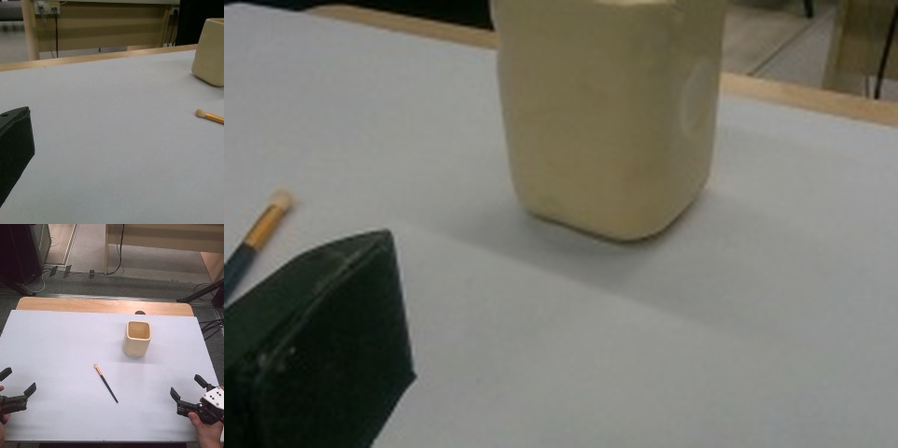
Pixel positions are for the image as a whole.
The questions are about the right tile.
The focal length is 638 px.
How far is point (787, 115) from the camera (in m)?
0.431
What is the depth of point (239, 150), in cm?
37.4
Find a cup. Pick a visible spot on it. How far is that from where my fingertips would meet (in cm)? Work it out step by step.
Where the fingertips would meet: at (700, 324), depth ≈ 11.2 cm
Cup: at (608, 92), depth ≈ 25.3 cm
Forward = object depth - fingertip depth = 25.3 - 11.2 = 14.1 cm
Right of the fingertips ≈ -2.5 cm
Down from the fingertips ≈ -8.2 cm
Distance = √(forward² + right² + down²) = √(14.1² + (-2.5)² + (-8.2)²) = 16.5 cm
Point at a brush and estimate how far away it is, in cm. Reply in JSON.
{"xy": [228, 276], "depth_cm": 26.6}
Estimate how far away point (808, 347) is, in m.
0.244
